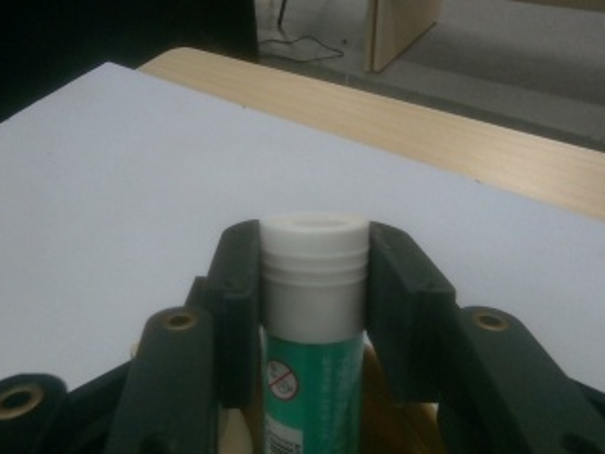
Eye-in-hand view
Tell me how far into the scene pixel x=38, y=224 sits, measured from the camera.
277 millimeters
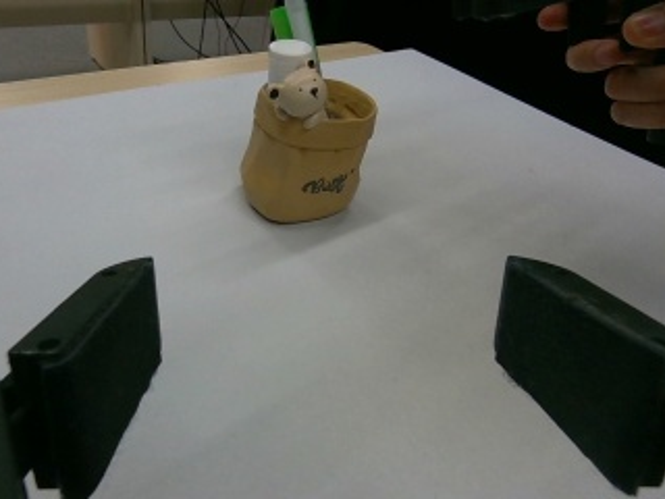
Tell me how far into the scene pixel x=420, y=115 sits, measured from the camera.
501 millimeters
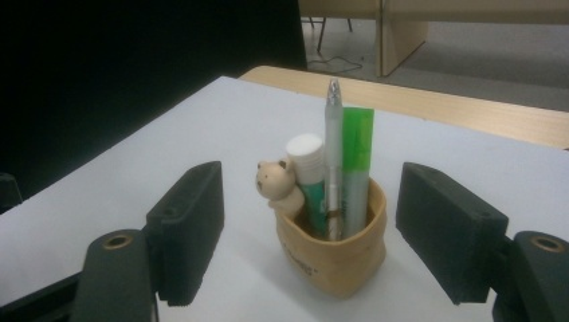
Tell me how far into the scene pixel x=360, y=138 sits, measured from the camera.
186 millimeters
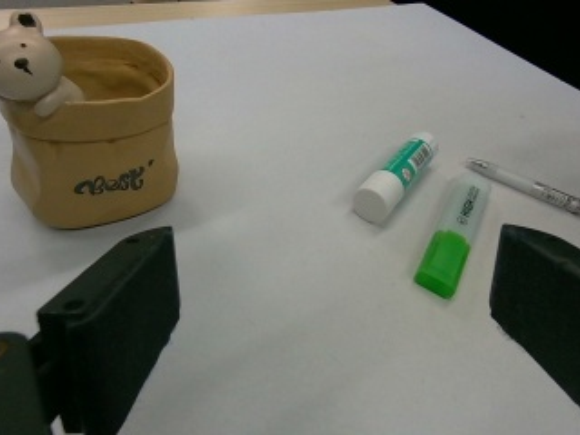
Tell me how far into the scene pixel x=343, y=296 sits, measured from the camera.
218 millimeters
